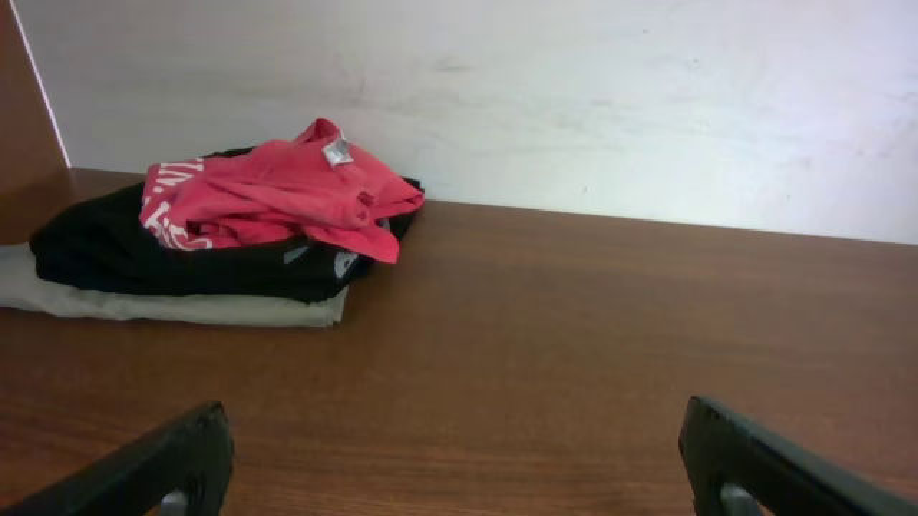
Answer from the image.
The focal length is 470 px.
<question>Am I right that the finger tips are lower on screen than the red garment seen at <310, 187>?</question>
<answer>yes</answer>
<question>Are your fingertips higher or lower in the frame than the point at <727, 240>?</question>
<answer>lower</answer>
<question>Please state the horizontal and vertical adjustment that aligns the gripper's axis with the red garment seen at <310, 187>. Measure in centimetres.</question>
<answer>13.5 cm left, 5.3 cm down</answer>
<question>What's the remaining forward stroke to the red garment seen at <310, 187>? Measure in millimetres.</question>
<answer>333 mm</answer>
